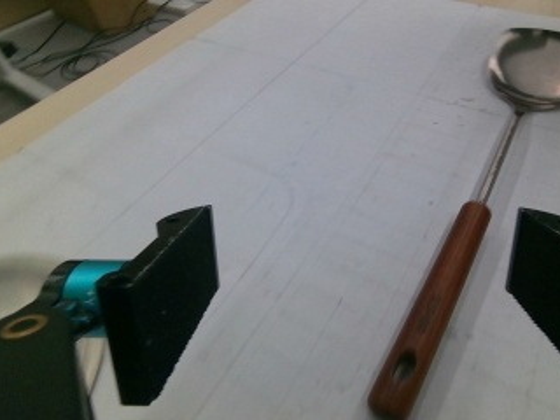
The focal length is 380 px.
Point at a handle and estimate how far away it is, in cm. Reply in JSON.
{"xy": [396, 389], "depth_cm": 15.8}
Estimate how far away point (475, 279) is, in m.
0.209
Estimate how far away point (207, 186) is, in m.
0.264
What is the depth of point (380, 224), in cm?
23.6
